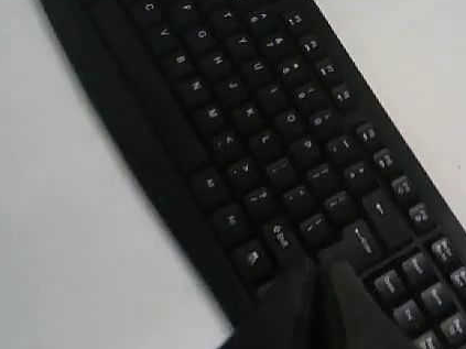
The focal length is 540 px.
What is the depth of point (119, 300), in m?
0.287
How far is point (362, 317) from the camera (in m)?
0.088
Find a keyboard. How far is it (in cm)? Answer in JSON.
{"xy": [250, 129], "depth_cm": 30.9}
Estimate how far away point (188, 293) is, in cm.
29.4
